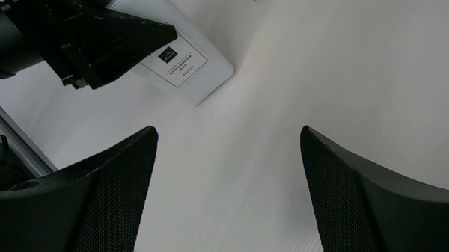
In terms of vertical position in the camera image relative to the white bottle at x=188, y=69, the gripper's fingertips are further down.
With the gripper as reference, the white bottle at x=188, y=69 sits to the left.
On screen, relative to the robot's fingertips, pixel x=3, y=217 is lower.
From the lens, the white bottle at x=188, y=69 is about 31.7 centimetres away.
